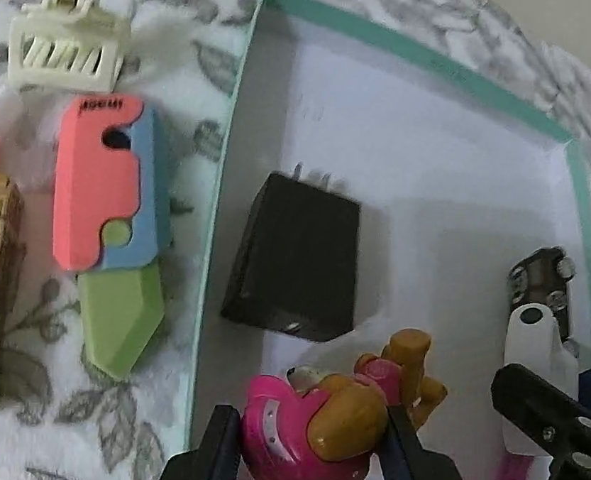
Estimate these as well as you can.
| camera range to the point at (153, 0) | 8 in. |
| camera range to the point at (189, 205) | 7 in. |
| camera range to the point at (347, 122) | 8 in. |
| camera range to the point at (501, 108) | 10 in. |
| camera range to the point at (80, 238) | 5 in. |
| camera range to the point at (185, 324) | 6 in. |
